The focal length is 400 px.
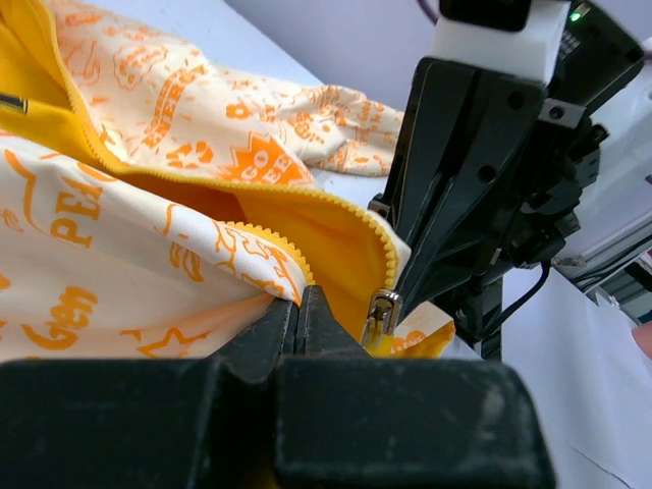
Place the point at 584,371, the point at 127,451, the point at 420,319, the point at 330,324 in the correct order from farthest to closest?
1. the point at 584,371
2. the point at 420,319
3. the point at 330,324
4. the point at 127,451

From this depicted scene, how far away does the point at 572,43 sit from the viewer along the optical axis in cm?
22.0

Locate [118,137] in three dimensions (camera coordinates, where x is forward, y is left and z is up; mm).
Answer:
(260, 131, 73)

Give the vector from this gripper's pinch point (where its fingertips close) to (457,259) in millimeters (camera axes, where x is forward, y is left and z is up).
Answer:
(54, -76, 11)

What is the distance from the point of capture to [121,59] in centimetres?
27.7

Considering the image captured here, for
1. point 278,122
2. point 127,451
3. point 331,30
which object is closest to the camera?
point 127,451

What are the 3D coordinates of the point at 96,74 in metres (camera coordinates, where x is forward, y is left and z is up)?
(0.275, 0.154, 0.121)

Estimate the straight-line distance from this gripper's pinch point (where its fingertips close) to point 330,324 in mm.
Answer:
47

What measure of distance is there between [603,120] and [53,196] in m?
0.333

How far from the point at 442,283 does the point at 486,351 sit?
0.287m

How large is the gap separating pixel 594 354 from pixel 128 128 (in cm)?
66.7

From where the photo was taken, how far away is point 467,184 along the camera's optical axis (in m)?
0.170

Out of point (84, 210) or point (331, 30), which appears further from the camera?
point (331, 30)

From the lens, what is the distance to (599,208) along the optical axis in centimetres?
37.6

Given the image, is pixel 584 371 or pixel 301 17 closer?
pixel 584 371

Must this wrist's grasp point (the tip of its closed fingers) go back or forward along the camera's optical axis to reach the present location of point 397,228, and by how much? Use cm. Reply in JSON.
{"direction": "forward", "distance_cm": 2.3}

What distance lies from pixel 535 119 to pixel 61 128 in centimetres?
25.6

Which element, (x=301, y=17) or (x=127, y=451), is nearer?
(x=127, y=451)

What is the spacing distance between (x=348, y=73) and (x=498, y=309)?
0.453 metres

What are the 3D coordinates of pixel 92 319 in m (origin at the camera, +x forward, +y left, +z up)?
(0.137, 0.078, -0.024)

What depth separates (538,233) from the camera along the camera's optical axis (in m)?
0.391

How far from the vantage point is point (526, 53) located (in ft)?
0.554

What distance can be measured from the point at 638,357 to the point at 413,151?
733 mm

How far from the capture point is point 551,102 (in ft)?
0.580

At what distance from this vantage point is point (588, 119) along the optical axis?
0.262 metres

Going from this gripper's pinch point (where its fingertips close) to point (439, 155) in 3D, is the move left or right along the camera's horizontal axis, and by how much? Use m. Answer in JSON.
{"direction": "right", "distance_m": 0.059}

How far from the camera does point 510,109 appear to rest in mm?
167
